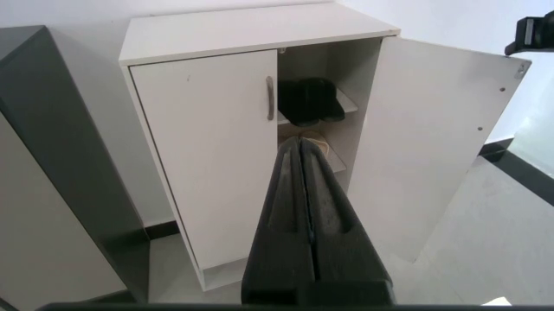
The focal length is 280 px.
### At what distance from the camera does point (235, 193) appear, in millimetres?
676 mm.

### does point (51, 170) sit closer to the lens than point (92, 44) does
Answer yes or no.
Yes.

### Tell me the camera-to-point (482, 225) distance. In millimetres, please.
1122 mm.

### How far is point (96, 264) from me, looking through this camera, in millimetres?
680 mm.

